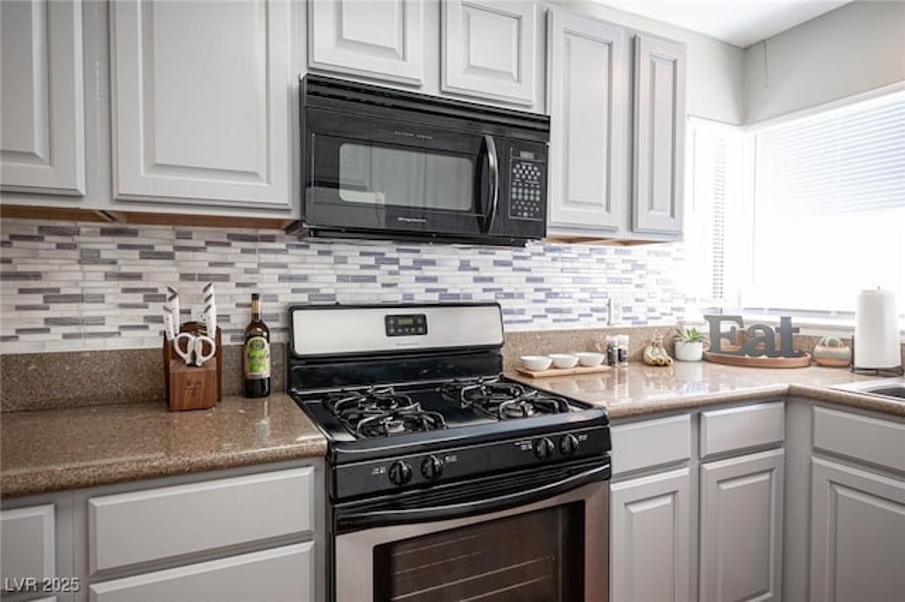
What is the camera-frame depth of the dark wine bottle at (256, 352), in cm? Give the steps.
Opposite edges: (256, 293), (256, 398)
True size across the line of sight ≈ 32.9 cm
Size in pixels = 398 − 293 = 105 px
Focal length ≈ 540 px
Depth = focal length × true size / size in pixels = 540 × 32.9 / 105 = 169.2 cm
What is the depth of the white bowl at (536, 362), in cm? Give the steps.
Opposite edges: (520, 361), (552, 361)
True size across the line of sight ≈ 12.9 cm
Size in pixels = 552 − 520 = 32 px
Depth = focal length × true size / size in pixels = 540 × 12.9 / 32 = 217.7 cm
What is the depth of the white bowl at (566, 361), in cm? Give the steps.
Opposite edges: (551, 359), (578, 359)
True size across the line of sight ≈ 11.1 cm
Size in pixels = 578 − 551 = 27 px
Depth = focal length × true size / size in pixels = 540 × 11.1 / 27 = 222.0 cm
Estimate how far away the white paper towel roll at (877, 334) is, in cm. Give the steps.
Opposite edges: (877, 289), (877, 370)
True size across the line of sight ≈ 32.0 cm
Size in pixels = 370 − 289 = 81 px
Depth = focal length × true size / size in pixels = 540 × 32.0 / 81 = 213.3 cm
